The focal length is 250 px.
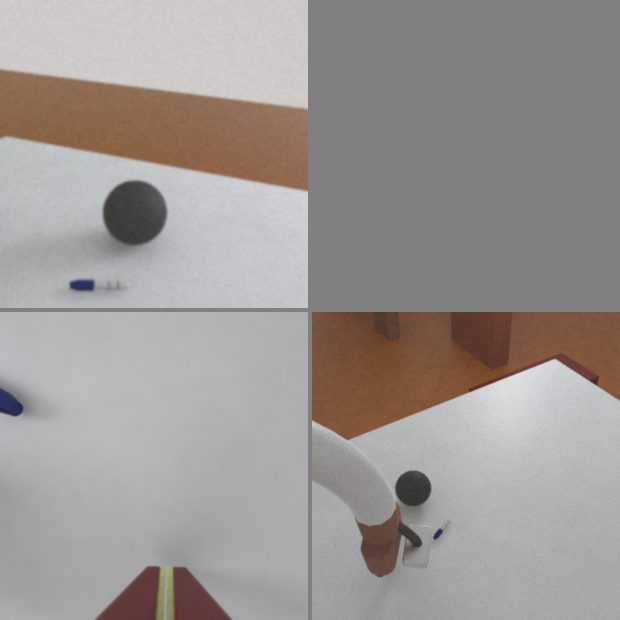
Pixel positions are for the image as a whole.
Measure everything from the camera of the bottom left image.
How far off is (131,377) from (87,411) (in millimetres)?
23

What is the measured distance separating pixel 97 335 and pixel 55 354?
2.1 centimetres

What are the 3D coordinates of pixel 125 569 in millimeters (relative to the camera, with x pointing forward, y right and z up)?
(106, -12, -44)

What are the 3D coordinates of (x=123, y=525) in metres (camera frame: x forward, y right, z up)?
(0.104, -0.013, -0.025)

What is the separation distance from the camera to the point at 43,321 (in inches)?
4.15

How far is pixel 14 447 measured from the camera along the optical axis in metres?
0.12

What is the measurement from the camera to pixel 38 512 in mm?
117

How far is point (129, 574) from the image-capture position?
10.6cm

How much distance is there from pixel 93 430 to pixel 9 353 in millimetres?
52

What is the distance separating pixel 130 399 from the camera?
0.319ft

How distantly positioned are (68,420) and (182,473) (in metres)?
0.05

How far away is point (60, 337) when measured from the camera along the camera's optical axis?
4.09 inches

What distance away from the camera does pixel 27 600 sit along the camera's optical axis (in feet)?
0.41

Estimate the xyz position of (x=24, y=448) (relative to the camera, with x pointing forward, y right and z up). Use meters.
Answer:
(0.116, -0.059, 0.008)

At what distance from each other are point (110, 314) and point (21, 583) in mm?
129

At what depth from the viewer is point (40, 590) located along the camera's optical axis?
0.12 meters

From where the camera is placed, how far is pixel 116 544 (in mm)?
106
